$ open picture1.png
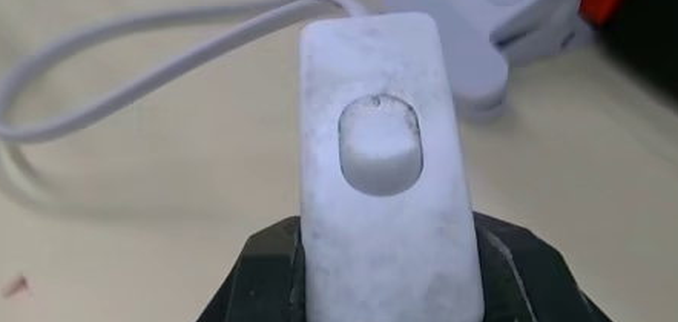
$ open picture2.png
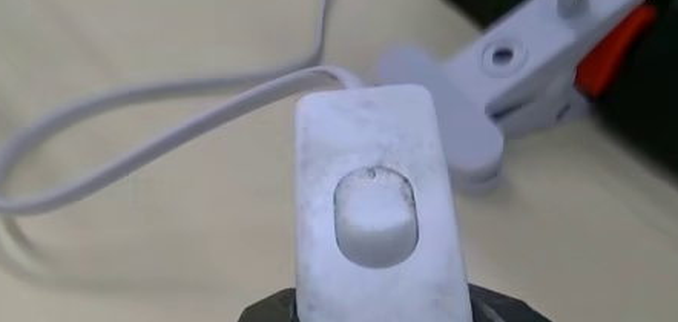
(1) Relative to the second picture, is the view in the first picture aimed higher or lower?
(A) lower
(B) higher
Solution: A
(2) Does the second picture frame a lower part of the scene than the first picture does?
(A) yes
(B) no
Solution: B
